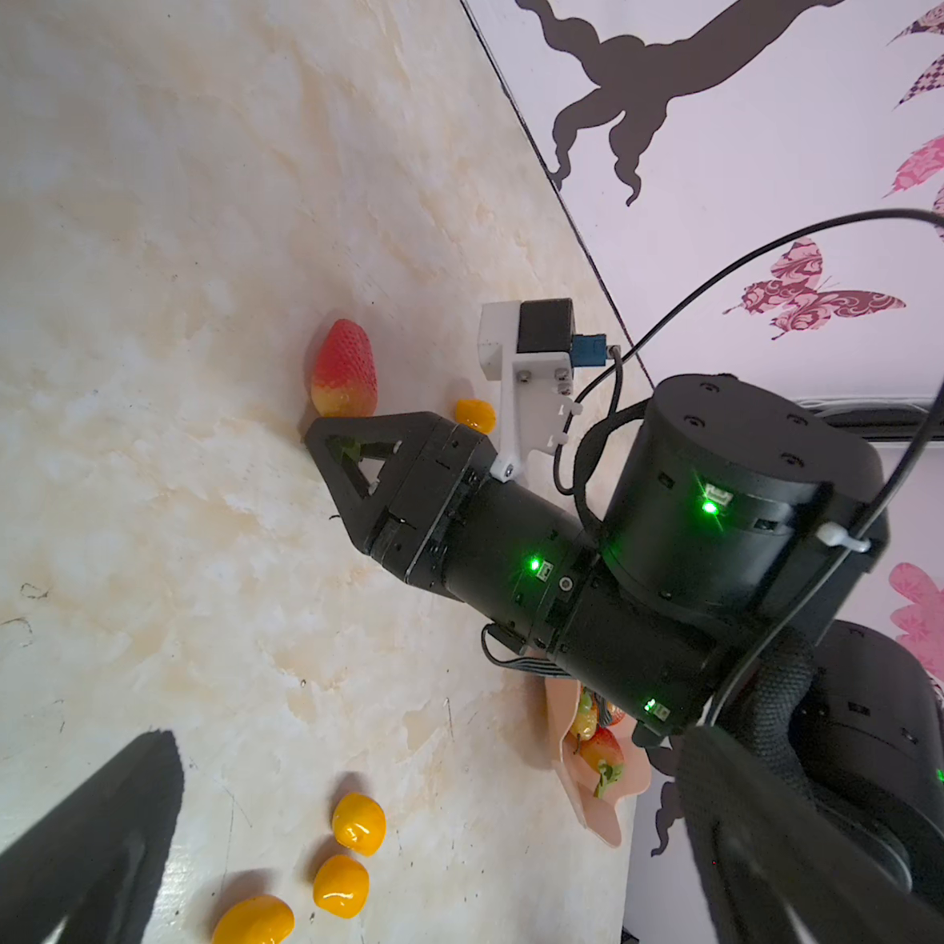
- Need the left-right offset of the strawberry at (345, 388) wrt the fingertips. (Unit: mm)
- Left 39 mm.
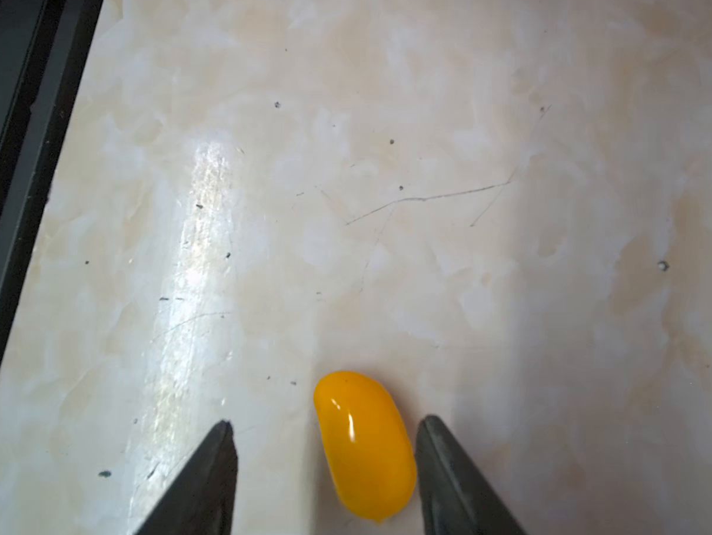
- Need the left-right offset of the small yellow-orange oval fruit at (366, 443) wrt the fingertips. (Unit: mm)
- Right 10 mm.
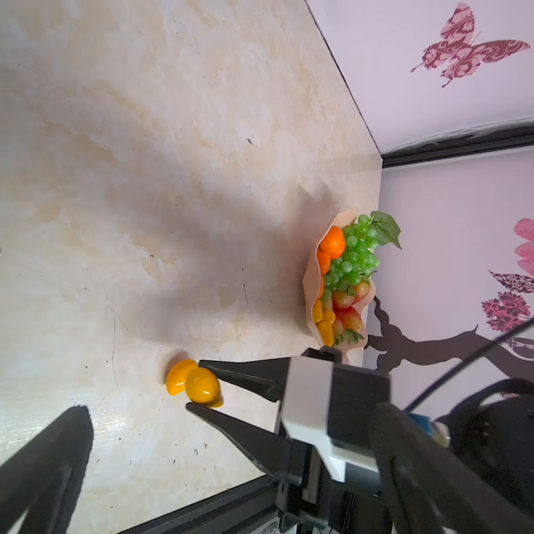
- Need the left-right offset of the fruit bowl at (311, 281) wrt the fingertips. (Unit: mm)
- Right 122 mm.
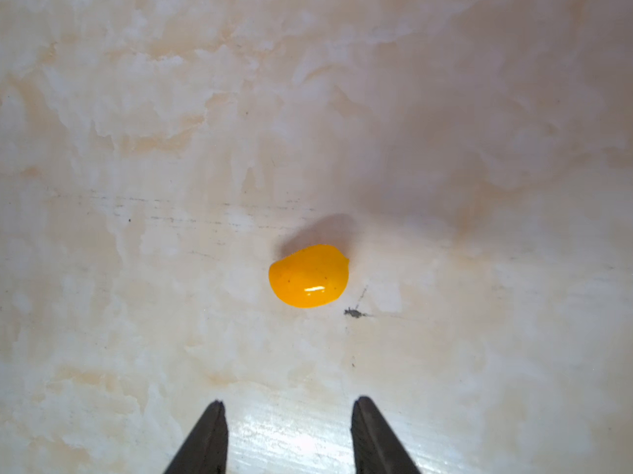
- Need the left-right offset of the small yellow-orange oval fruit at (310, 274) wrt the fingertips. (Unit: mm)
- Right 7 mm.
